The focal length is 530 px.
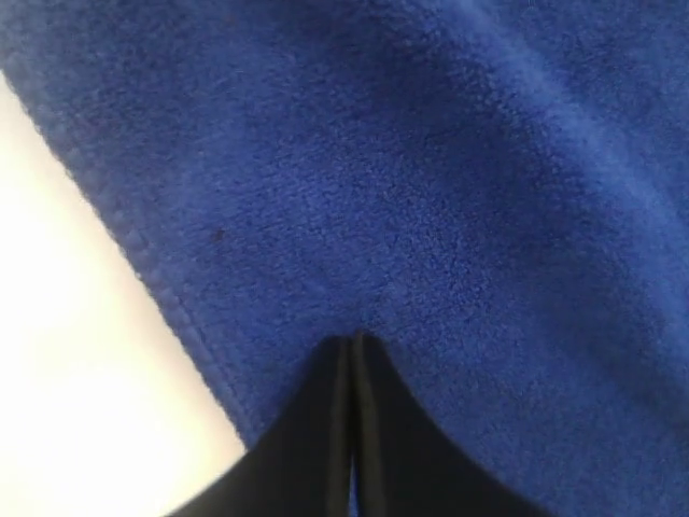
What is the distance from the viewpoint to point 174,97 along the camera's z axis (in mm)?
105

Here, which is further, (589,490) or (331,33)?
(589,490)

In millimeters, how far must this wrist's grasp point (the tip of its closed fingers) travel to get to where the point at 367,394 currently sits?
31

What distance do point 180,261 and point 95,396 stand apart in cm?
4.4

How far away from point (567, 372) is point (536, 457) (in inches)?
0.84

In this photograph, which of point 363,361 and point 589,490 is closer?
point 363,361

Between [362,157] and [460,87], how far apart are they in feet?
0.081

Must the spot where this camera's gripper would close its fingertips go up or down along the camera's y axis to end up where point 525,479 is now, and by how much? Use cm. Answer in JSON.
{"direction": "down", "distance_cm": 2.6}

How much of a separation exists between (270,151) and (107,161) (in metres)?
0.032

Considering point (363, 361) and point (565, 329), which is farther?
point (565, 329)

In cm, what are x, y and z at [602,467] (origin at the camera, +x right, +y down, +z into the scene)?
(6.3, 5.7, 13.0)

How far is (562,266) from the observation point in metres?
0.120

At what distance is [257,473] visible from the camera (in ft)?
0.222

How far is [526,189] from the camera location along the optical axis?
0.116 m

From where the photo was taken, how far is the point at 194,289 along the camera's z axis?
110 mm

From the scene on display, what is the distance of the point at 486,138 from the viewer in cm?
11.3

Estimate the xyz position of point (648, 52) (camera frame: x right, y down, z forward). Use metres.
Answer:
(0.067, -0.040, 0.117)

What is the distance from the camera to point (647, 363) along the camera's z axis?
126mm

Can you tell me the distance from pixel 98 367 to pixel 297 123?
73 millimetres

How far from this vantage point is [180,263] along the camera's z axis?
109mm

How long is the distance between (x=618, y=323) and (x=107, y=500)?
12.8 centimetres

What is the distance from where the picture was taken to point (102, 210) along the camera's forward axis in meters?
0.107

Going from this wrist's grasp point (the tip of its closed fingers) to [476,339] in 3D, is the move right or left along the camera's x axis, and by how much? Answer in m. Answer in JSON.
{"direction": "right", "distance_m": 0.028}

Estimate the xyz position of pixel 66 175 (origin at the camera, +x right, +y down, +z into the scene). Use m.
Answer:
(-0.061, -0.013, 0.118)

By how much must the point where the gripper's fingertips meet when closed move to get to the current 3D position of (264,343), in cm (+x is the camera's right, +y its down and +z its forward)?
(-1.8, -0.9, -0.7)
